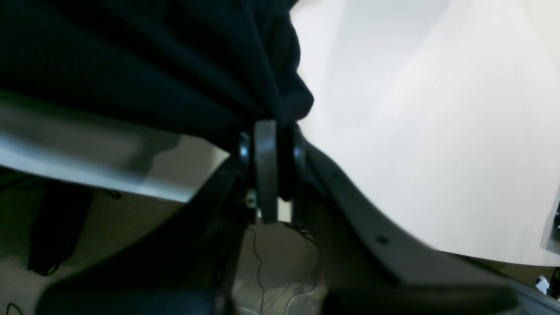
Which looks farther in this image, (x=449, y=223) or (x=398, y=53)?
(x=449, y=223)

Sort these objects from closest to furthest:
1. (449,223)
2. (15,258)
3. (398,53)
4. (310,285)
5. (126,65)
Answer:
(126,65) < (398,53) < (449,223) < (15,258) < (310,285)

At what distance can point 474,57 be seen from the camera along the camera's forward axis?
277mm

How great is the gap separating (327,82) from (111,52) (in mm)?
154

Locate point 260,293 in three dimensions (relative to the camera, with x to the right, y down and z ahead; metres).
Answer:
(-0.089, 0.584, 1.028)

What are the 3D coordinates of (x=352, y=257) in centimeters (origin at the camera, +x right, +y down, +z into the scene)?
(1.9, 2.6, 6.2)

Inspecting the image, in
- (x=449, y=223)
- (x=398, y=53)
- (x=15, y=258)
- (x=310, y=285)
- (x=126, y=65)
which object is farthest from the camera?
(x=310, y=285)

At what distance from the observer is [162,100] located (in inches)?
5.35

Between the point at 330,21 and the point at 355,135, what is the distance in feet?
0.332

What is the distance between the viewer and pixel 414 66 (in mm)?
244

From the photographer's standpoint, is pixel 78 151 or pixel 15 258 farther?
pixel 15 258

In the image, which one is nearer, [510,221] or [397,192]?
[397,192]

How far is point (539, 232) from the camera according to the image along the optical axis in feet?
1.313

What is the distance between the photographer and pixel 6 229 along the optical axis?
70.0cm

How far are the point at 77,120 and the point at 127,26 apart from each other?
0.067 m

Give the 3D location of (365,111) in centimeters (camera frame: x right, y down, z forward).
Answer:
(8.0, -4.4, 22.7)

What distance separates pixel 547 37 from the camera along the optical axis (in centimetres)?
33.3

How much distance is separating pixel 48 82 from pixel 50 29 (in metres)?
0.027

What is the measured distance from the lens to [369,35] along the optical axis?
0.219 metres

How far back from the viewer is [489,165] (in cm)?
31.7

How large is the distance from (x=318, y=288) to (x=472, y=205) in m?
0.988

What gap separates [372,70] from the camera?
0.737 feet

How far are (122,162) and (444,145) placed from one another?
31.8 centimetres
